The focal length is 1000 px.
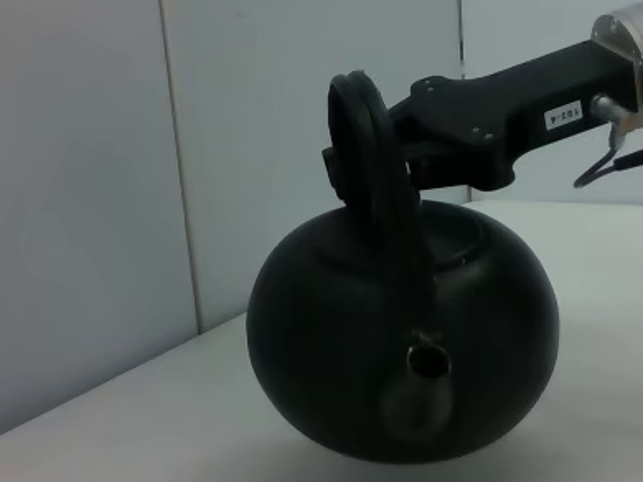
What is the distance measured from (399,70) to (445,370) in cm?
55.0

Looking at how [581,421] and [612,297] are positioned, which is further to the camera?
[612,297]

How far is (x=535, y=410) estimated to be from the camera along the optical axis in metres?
0.526

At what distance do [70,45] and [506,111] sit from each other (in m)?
0.271

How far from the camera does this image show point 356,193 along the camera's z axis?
0.393m

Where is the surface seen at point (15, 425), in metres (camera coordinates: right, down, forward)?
(-0.175, 0.105, 0.572)

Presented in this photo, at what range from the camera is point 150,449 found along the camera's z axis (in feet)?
1.707

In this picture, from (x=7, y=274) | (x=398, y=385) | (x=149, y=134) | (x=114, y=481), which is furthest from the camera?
(x=149, y=134)

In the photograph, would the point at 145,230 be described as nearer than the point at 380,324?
No

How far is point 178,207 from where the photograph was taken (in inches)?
26.20

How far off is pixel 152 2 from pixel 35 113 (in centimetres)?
11.6

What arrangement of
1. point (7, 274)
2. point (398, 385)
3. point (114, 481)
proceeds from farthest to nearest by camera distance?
point (7, 274) > point (114, 481) > point (398, 385)

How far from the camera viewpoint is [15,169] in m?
0.552

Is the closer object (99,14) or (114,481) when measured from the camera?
(114,481)

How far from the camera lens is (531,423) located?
511 millimetres

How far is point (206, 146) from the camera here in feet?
2.240

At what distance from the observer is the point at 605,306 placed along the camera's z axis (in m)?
0.673

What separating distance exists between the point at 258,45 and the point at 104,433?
30.8 centimetres

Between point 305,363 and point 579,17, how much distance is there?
2.067ft

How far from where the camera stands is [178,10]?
645 mm

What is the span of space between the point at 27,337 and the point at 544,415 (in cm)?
28.8

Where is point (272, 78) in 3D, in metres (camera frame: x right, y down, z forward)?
(-0.036, -0.120, 0.735)

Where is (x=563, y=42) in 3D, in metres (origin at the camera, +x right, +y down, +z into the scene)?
(0.220, -0.182, 0.931)
